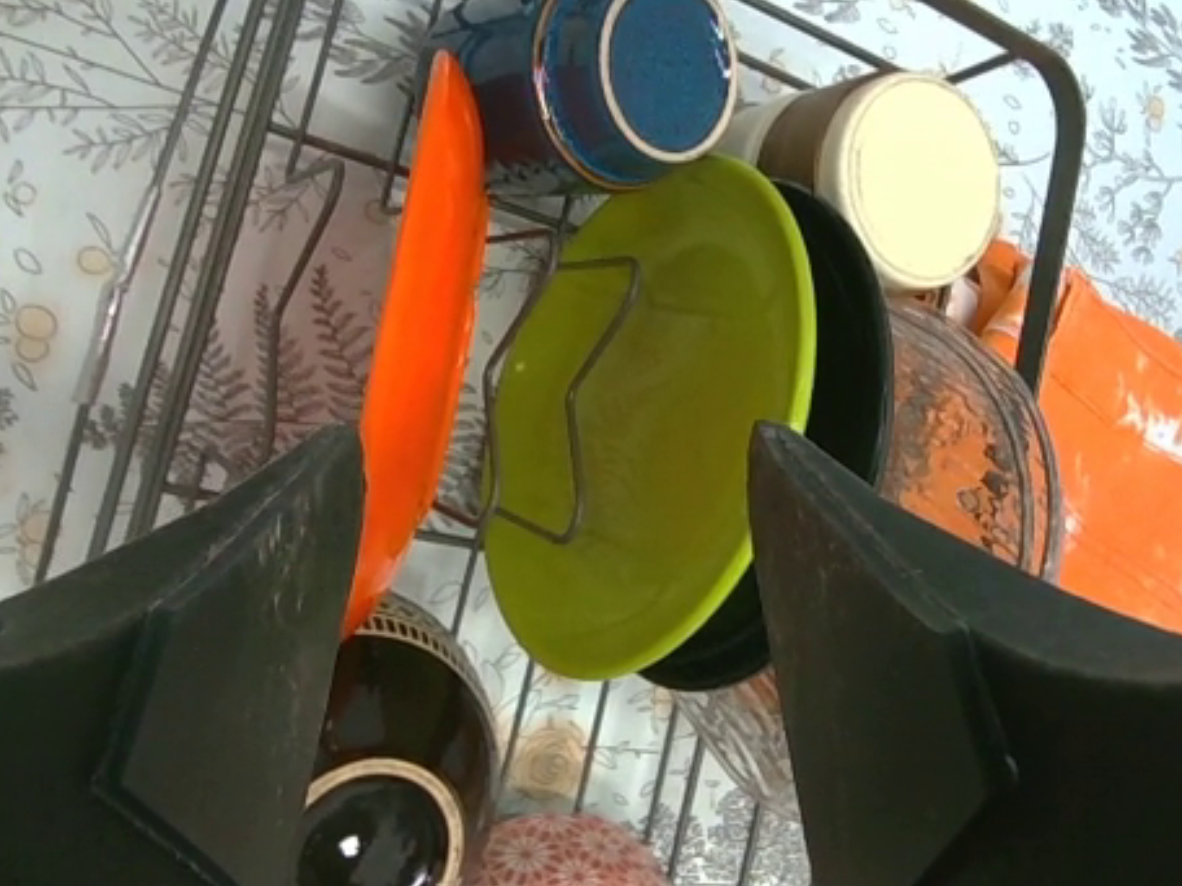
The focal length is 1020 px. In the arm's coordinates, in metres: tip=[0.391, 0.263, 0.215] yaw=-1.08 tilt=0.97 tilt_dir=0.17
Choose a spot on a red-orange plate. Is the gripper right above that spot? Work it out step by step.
Red-orange plate: pixel (426, 319)
Where the gripper would land: (425, 418)
Offset right in the picture ≈ -0.001 m
Offset up in the picture ≈ 0.020 m
Picture right, in the arm's axes = (cos(yaw), sin(yaw)) = (cos(-1.08), sin(-1.08)) = (0.471, -0.882)
Picture up, in the arm's axes = (-sin(yaw), cos(yaw)) = (0.882, 0.471)
Move = offset right · picture right + offset up · picture up = -0.001 · (0.471, -0.882) + 0.020 · (0.882, 0.471) = (0.017, 0.010) m
Goal = tip + move = (0.391, 0.263) + (0.017, 0.010) = (0.408, 0.273) m
Distance to move = √(0.017² + 0.010²) = 0.01972 m
Lined up (within 0.02 m)? 0.01972 < 0.02, so yes
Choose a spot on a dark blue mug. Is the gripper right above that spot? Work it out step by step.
Dark blue mug: pixel (600, 60)
Where the gripper would land: (425, 418)
Offset right in the picture ≈ 0.051 m
Offset up in the picture ≈ 0.085 m
Picture right, in the arm's axes = (cos(yaw), sin(yaw)) = (cos(-1.08), sin(-1.08)) = (0.471, -0.882)
Picture up, in the arm's axes = (-sin(yaw), cos(yaw)) = (0.882, 0.471)
Move = offset right · picture right + offset up · picture up = 0.051 · (0.471, -0.882) + 0.085 · (0.882, 0.471) = (0.099, -0.005) m
Goal = tip + move = (0.391, 0.263) + (0.099, -0.005) = (0.490, 0.258) m
Distance to move = √(0.099² + (-0.005)²) = 0.099 m
Lined up (within 0.02 m)? 0.099 ≥ 0.02, so no
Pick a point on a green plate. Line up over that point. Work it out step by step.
Green plate: pixel (708, 358)
Where the gripper would land: (425, 418)
Offset right in the picture ≈ 0.079 m
Offset up in the picture ≈ 0.011 m
Picture right, in the arm's axes = (cos(yaw), sin(yaw)) = (cos(-1.08), sin(-1.08)) = (0.471, -0.882)
Picture up, in the arm's axes = (-sin(yaw), cos(yaw)) = (0.882, 0.471)
Move = offset right · picture right + offset up · picture up = 0.079 · (0.471, -0.882) + 0.011 · (0.882, 0.471) = (0.047, -0.064) m
Goal = tip + move = (0.391, 0.263) + (0.047, -0.064) = (0.438, 0.199) m
Distance to move = √(0.047² + (-0.064)²) = 0.079 m
Already lined up (within 0.02 m)? 0.079 ≥ 0.02, so no
